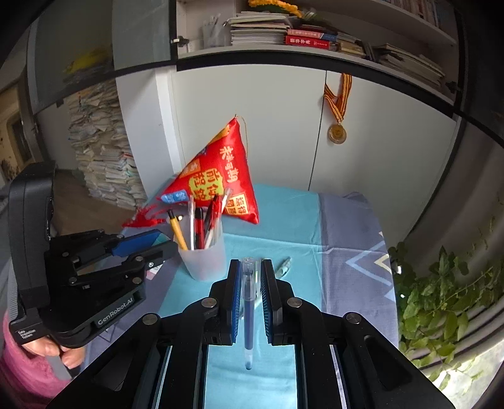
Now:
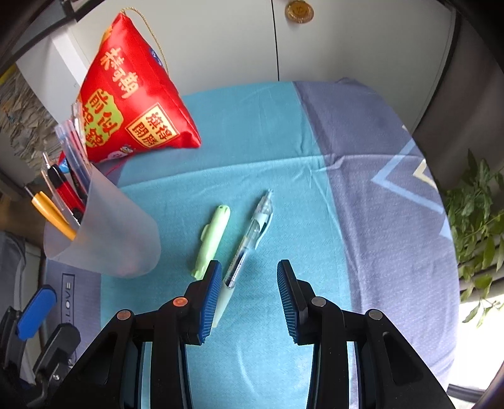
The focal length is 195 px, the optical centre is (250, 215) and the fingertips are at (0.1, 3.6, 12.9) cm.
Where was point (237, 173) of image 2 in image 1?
[275, 244]
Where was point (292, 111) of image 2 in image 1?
[312, 215]
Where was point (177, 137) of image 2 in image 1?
[247, 215]
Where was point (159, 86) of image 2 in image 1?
[247, 182]
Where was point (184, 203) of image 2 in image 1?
[245, 252]
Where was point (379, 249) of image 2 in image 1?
[340, 296]
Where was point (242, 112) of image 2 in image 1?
[283, 209]
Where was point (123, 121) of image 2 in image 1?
[223, 194]
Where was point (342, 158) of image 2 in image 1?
[332, 248]
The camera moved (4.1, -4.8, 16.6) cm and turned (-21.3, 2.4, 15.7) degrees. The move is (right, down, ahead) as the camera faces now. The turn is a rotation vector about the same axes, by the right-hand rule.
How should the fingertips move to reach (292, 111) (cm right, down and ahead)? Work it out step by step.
Match in image 1: (312, 215)
Lens distortion: too large to triangulate
Estimated depth ≈ 22.2 cm
Right of the camera ≈ 5.4 cm
Down from the camera ≈ -13.5 cm
Offset = (right, down, depth) − fingertips = (5.4, -13.5, 22.2) − (0.1, 3.6, 12.9) = (5.3, -17.1, 9.3) cm
Between the fingers? no
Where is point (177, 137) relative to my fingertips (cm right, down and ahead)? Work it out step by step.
Match in image 1: (247, 215)
Lens distortion: too large to triangulate
Estimated depth ≈ 19.5 cm
Right of the camera ≈ -8.2 cm
Down from the camera ≈ -8.7 cm
Offset = (right, down, depth) − fingertips = (-8.2, -8.7, 19.5) − (0.1, 3.6, 12.9) = (-8.3, -12.3, 6.6) cm
Between the fingers? no
